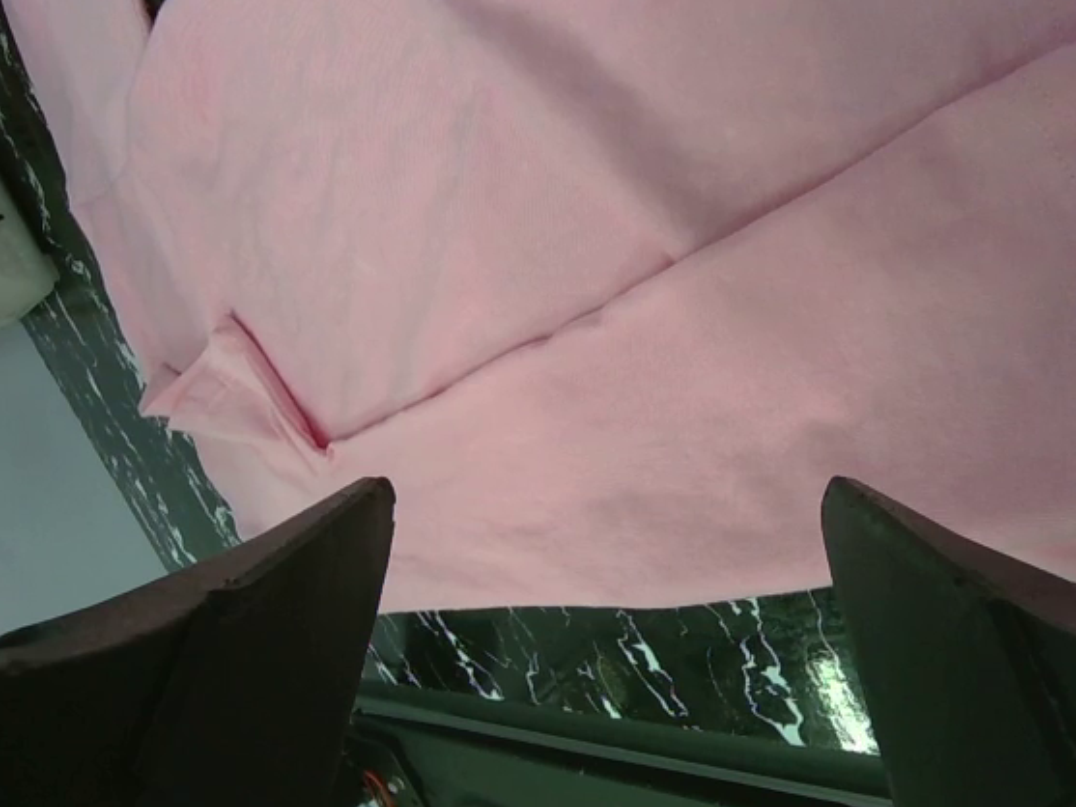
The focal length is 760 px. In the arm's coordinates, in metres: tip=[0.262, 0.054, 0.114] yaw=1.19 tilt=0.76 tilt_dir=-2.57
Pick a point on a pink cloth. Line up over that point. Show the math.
Pink cloth: pixel (603, 234)
Where the gripper would land: (804, 346)
Offset right in the picture ≈ -0.076 m
Offset up in the picture ≈ 0.019 m
Picture right, in the arm's axes = (cos(yaw), sin(yaw)) = (cos(1.19), sin(1.19)) = (0.372, 0.928)
Picture up, in the arm's axes = (-sin(yaw), cos(yaw)) = (-0.928, 0.372)
Move = offset right * picture right + offset up * picture up = -0.076 * (0.372, 0.928) + 0.019 * (-0.928, 0.372) = (-0.046, -0.063) m
Target = tip + move = (0.262, 0.054) + (-0.046, -0.063) = (0.216, -0.009) m
Length of the move = sqrt((-0.046)^2 + (-0.063)^2) = 0.078 m
Lined up to begin with (within 0.02 m)? 0.078 >= 0.02, so no
